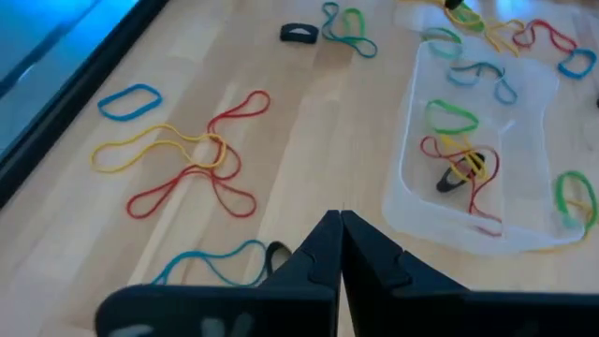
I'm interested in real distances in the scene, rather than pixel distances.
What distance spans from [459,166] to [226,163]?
24.1 cm

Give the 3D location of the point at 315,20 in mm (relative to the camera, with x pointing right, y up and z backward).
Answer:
(21, 227, -452)

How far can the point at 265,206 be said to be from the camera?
11.78 inches

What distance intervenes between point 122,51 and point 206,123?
16.6cm

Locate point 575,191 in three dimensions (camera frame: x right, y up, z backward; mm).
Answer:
(296, -21, -325)

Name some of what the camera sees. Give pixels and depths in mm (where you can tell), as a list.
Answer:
- rubber bands [192,158]
- tabletop [309,123]: 353 mm

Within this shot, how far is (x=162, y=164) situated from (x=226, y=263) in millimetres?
129

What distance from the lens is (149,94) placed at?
14.33 inches

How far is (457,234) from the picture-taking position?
11.57 inches

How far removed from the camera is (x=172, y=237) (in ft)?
0.915

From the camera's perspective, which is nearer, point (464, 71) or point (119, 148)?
point (119, 148)

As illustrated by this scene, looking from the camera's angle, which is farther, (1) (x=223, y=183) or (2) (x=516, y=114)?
(2) (x=516, y=114)

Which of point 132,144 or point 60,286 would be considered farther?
point 132,144

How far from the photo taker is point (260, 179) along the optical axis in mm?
314

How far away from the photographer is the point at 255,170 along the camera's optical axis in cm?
31.9

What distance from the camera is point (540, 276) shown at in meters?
0.277

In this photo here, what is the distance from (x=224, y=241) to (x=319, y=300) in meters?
0.261

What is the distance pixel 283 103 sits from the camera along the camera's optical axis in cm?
36.6
